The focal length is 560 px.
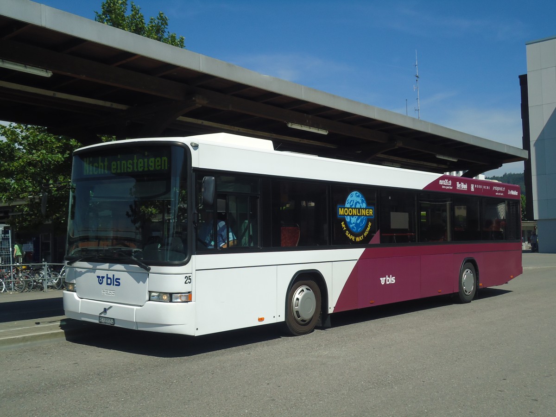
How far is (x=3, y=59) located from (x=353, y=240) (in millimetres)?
6603

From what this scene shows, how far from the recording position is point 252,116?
14031 mm

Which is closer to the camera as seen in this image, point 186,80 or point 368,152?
point 186,80

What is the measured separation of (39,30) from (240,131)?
6.99 meters

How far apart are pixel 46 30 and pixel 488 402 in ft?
25.4

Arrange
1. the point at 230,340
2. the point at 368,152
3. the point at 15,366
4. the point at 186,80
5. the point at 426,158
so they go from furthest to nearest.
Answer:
the point at 426,158 > the point at 368,152 > the point at 186,80 > the point at 230,340 > the point at 15,366

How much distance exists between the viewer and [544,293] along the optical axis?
15.7 m

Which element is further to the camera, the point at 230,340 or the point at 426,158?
the point at 426,158

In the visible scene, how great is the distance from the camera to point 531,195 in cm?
5903

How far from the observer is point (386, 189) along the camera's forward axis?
11430 millimetres

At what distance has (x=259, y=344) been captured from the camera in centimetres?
866

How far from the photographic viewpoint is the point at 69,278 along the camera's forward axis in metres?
8.55

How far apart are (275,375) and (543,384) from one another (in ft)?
9.88

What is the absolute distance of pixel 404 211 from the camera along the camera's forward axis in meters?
11.9

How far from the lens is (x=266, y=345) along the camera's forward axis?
860cm

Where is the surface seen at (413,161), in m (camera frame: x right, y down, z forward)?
(5.22, -1.79, 21.53)

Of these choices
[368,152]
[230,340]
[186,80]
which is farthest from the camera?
[368,152]

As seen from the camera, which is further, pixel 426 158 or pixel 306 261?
pixel 426 158

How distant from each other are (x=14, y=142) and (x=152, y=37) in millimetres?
8665

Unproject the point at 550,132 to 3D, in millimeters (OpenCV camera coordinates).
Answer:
(24070, -6740, 49469)

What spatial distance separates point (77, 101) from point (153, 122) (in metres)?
1.57

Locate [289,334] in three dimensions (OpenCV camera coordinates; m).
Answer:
(0.20, 2.10, 9.35)

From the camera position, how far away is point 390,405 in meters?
5.41
